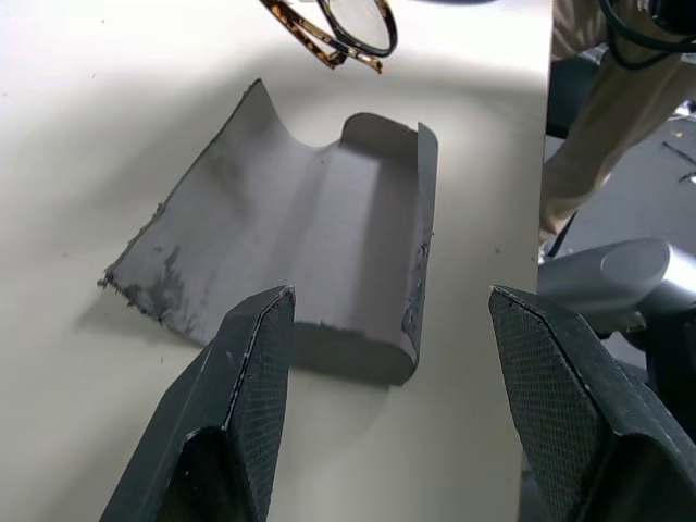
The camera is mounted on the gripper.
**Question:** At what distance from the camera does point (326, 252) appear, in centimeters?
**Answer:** 20.8 centimeters

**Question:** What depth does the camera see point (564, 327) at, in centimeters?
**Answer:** 7.5 centimeters

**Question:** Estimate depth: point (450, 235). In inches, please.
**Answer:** 8.9 inches

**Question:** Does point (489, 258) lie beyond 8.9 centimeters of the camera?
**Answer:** yes

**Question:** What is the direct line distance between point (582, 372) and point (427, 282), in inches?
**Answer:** 5.4 inches

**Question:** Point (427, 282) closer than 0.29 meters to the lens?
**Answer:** yes

